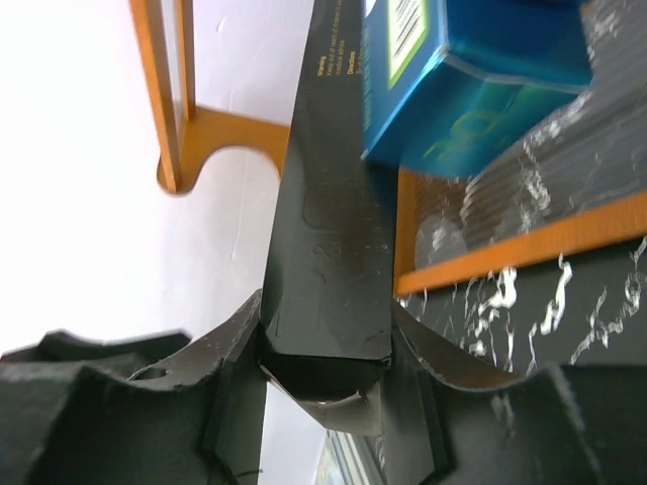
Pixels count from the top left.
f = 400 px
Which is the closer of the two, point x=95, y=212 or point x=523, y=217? Closer: point x=523, y=217
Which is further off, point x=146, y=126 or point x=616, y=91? I think point x=146, y=126.
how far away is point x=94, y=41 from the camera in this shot It's about 47 cm away.
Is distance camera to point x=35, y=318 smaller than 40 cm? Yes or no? No
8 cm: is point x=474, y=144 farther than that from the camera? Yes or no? Yes
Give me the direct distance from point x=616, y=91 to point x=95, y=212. I'd say 57 cm.
